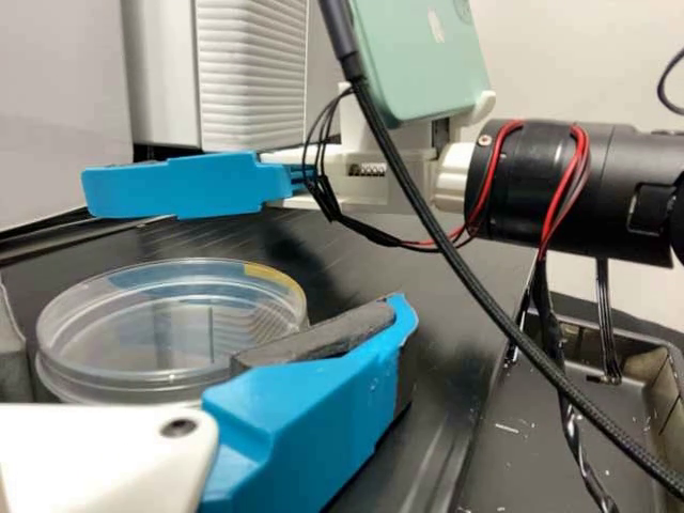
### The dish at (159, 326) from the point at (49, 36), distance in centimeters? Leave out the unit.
25.2

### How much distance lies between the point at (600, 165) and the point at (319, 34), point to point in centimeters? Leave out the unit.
51.4

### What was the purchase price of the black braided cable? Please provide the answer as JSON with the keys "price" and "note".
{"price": null, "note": "The price cannot be determined from the photo."}

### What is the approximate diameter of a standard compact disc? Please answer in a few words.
About 12 centimetres

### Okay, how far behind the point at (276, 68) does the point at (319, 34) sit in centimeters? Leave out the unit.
11.1

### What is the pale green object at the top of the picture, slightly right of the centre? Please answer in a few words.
A smartphone with an Apple logo

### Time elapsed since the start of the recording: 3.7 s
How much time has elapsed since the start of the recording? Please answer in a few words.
3.7 seconds

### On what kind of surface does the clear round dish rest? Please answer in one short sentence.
The clear round dish rests on a black surface.

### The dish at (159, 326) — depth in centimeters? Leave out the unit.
20.2

